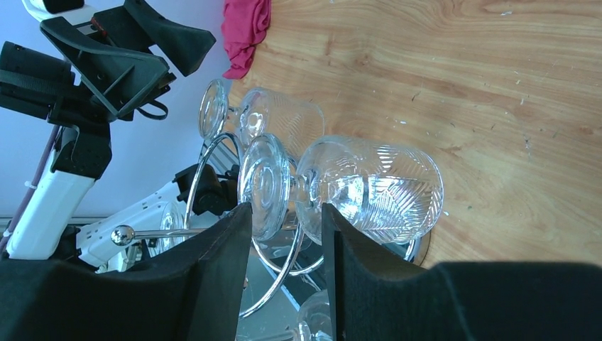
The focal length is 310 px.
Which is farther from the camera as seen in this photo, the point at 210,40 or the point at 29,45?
the point at 29,45

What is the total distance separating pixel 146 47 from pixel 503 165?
404 millimetres

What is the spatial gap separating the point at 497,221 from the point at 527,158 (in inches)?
2.61

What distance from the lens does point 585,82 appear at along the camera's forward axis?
262 millimetres

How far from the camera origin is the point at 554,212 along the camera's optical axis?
26.8 centimetres

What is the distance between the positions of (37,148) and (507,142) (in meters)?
0.87

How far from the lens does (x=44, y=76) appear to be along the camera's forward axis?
1.111 ft

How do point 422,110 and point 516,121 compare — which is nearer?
point 516,121

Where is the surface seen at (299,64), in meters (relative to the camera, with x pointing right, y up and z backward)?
(0.002, 0.197, -0.576)

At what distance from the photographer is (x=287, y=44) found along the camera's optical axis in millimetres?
616

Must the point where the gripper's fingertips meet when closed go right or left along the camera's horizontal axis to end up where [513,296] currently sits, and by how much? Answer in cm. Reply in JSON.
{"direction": "right", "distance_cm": 2.8}

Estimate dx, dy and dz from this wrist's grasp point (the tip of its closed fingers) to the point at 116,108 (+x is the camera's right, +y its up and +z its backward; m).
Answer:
(-0.172, 0.079, -0.148)

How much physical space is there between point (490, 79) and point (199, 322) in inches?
14.22

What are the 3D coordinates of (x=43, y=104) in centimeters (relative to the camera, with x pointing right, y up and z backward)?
(-29.9, 7.5, -35.5)

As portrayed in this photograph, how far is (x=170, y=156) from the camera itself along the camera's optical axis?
84.6 cm

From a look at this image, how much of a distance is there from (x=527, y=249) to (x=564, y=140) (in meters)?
0.10

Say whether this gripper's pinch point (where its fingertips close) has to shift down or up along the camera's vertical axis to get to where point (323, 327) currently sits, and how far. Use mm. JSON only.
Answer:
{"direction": "down", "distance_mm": 123}

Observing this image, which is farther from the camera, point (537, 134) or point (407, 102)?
point (407, 102)

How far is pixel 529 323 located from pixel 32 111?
47.6 centimetres

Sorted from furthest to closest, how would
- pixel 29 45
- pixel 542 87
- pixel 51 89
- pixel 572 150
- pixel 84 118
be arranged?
pixel 29 45 → pixel 84 118 → pixel 51 89 → pixel 542 87 → pixel 572 150

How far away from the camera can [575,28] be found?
0.889ft

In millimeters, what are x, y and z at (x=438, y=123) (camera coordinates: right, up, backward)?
(165, 53, -359)

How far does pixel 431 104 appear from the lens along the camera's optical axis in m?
0.37

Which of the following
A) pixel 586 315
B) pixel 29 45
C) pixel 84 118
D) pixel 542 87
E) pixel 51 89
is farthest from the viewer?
pixel 29 45

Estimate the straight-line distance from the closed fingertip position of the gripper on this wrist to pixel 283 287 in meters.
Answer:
0.43

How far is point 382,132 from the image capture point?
1.373 ft

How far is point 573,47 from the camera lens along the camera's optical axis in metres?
0.27
